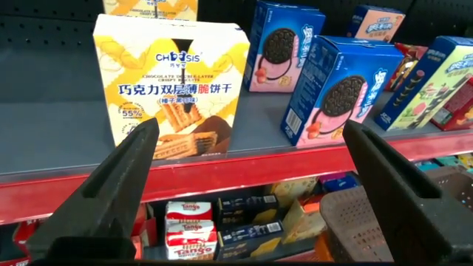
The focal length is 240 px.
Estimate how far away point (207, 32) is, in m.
0.195
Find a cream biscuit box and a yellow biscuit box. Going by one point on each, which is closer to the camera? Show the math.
Cream biscuit box: pixel (173, 66), depth ≈ 19.6 cm
Yellow biscuit box: pixel (170, 11), depth ≈ 31.7 cm
Compare the depths: 19.6 < 31.7
Answer: cream biscuit box
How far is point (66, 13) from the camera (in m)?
0.402
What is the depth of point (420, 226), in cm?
7.0
